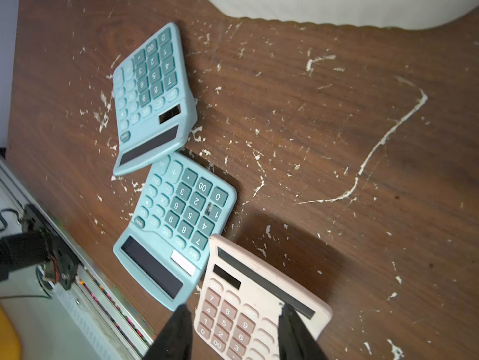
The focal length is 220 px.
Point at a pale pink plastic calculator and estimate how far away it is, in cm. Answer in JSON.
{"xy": [247, 289], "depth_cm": 20.9}
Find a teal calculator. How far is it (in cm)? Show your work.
Pixel: (155, 105)
Endpoints: (154, 34), (155, 161)
Span in the image = √((155 − 154)² + (161 − 34)²) = 127 px
Real span ≈ 14.5 cm
Distance from the camera = focal length × real span / span in the image = 220 × 14.5 / 127 = 25.1 cm
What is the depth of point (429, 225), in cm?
16.7
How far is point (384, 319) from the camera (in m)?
0.19
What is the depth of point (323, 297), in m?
0.21
